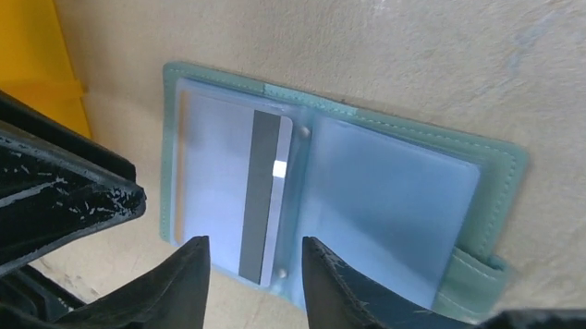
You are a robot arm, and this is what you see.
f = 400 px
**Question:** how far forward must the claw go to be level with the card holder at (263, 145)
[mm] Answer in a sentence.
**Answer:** The along-axis distance from the fingertips to the card holder works out to 48 millimeters.

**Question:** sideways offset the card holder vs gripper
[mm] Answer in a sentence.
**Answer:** Seen from the wrist camera, the card holder is offset from the fingertips by 4 millimeters right.

